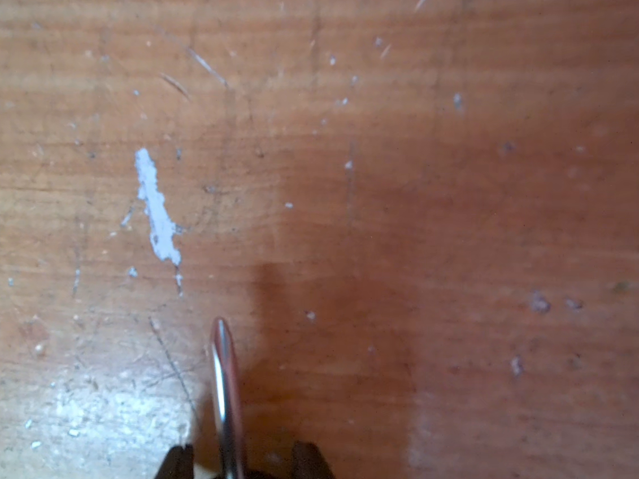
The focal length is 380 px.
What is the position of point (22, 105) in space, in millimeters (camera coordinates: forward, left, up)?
(84, 75, 32)

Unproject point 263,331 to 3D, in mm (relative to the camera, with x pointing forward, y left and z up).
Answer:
(93, 14, -21)

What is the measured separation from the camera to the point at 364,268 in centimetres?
9.3

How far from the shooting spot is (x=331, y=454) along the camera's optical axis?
0.314 ft

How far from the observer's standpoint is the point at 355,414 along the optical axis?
0.095 m

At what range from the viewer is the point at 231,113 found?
0.289 feet

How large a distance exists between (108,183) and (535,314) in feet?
0.342

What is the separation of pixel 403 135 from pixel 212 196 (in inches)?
1.79

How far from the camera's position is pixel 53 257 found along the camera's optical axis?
3.45 inches

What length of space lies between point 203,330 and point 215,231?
24 mm

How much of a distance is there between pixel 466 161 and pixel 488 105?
1.2 cm

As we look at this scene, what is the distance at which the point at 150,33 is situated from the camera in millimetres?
85

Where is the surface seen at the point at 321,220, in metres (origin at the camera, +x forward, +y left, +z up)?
(0.092, 0.000, 0.004)

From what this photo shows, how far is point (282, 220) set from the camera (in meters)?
0.091

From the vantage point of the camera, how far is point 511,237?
0.094m

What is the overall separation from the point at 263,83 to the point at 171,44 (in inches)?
0.93

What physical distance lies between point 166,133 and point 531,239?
86 mm

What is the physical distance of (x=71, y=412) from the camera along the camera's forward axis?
0.091m
